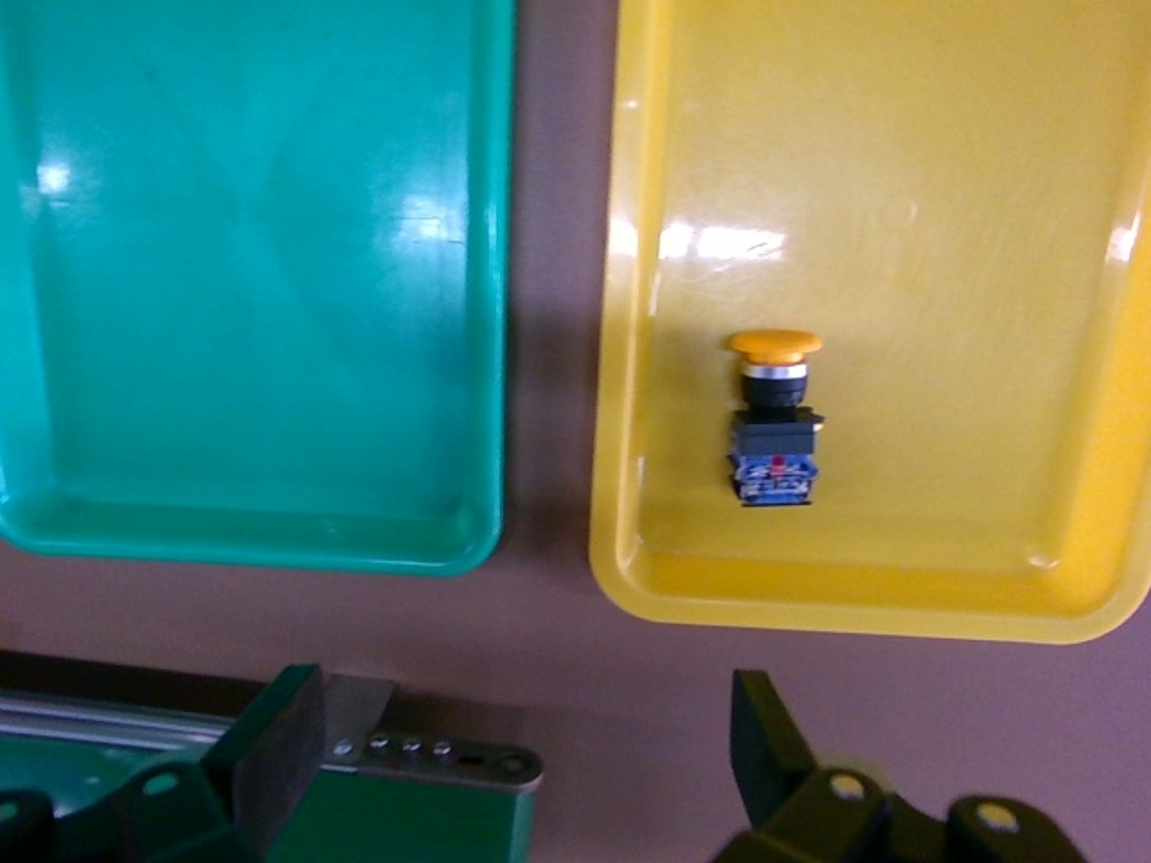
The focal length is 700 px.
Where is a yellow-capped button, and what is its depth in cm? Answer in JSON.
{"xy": [761, 346], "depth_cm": 31.0}
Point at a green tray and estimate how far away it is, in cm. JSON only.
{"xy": [254, 205], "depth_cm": 32.2}
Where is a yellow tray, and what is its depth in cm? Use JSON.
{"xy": [905, 180], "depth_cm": 31.2}
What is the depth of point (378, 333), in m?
0.333
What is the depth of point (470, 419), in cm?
33.6
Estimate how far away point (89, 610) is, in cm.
36.8
